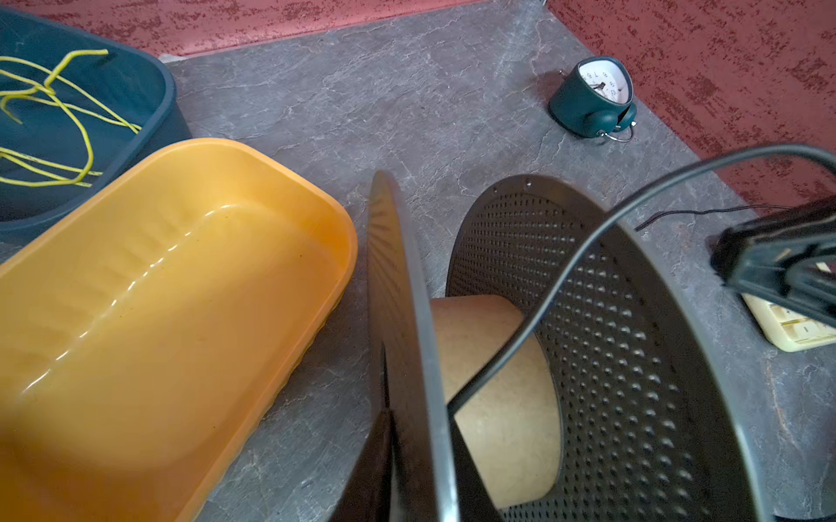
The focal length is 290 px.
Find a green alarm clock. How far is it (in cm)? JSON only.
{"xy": [590, 105], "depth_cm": 36.3}
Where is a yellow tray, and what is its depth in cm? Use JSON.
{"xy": [170, 299], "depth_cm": 22.8}
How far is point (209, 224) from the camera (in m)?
0.256
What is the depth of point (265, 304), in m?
0.240
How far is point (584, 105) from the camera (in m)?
0.366
